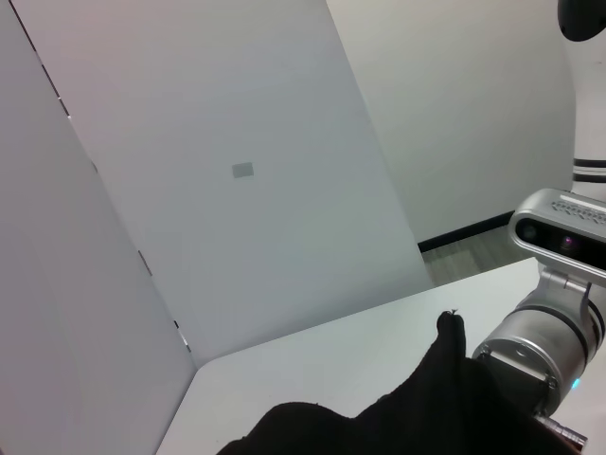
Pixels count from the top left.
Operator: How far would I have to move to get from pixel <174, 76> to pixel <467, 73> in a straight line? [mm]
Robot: 1384 mm
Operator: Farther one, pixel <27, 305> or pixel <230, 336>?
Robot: pixel <230, 336>
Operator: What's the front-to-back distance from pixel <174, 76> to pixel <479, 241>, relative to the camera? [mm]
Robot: 1382 mm
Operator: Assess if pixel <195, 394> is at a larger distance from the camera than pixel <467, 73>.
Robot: no
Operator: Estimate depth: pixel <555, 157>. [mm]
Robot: 2058 mm
